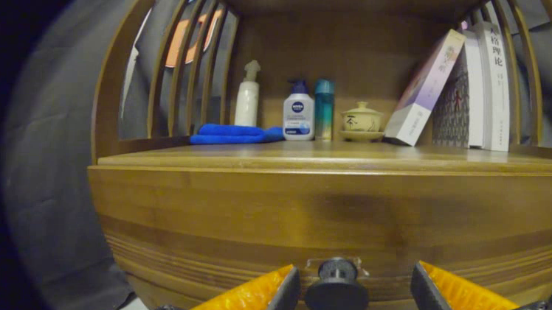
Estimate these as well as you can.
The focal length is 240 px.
Weighing the countertop at (334,157) against the white pump bottle at (248,96) for camera distance, the nearer is the countertop.
The Euclidean distance from the countertop at (334,157) to the dark round knob at (336,289) measures 9.5 centimetres.
Looking through the camera, the blue cloth at (232,135) is about 39.4 centimetres away.
The scene depth at the lidded cup at (361,120) is 39.3 centimetres.
As the crow flies, the white-and-blue bottle at (297,114) to the white pump bottle at (248,96) is 11.7 centimetres.
The estimated depth of the dark round knob at (336,289) from the camera is 10.7 centimetres.
The distance between the lens and point (355,210) is 13.6 centimetres.
Point (452,47) lies at roughly 25.1 centimetres from the camera.
